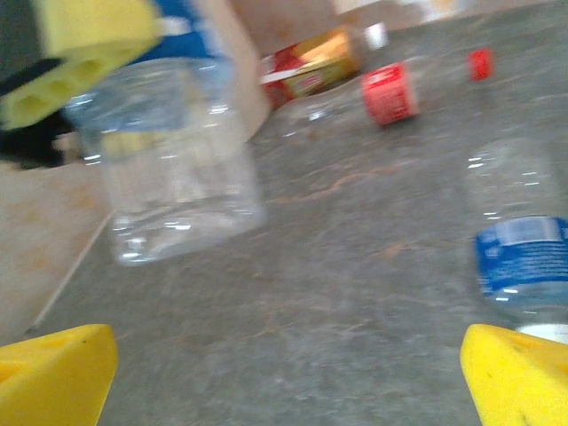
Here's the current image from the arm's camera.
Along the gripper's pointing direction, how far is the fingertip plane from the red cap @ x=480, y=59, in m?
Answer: Approx. 0.311 meters.
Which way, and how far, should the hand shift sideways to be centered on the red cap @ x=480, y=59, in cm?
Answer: Estimate: 19.5 centimeters right.
